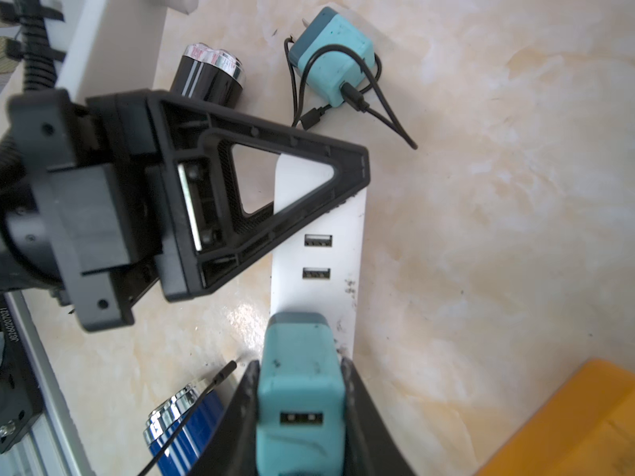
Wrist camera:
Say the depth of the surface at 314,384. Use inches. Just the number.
3.0
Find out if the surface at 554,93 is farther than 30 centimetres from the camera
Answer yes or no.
No
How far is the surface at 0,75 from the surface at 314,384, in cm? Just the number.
59.7
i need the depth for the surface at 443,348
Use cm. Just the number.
16.9
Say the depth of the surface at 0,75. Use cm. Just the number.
34.6
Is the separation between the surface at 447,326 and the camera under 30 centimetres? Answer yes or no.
Yes
